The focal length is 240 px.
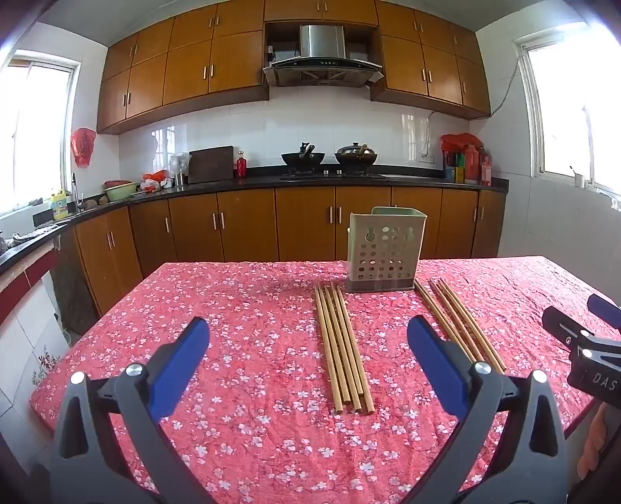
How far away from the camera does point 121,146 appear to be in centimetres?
175.5

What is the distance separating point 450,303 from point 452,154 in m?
2.121

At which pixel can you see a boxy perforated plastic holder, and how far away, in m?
[382, 252], 0.404 m

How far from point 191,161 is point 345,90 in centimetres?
151.1

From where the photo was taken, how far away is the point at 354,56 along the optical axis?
1.629m

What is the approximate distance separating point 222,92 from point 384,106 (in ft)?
4.632

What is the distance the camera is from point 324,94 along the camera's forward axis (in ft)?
5.798

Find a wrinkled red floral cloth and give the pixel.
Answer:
(252,349)

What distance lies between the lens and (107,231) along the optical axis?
1.179m

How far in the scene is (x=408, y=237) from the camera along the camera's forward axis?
391 mm

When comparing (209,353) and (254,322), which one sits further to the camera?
(254,322)

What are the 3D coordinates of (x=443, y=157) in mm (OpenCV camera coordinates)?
(1308, -934, 1938)

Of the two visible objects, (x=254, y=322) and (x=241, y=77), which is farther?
(x=241, y=77)

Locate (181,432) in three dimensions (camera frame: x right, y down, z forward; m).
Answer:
(-0.126, 0.177, 0.160)

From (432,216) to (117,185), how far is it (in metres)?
2.713

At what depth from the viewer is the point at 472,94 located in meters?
1.421

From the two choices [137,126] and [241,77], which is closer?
[241,77]

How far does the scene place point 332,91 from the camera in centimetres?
175.8

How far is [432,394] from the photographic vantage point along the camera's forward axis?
205 mm
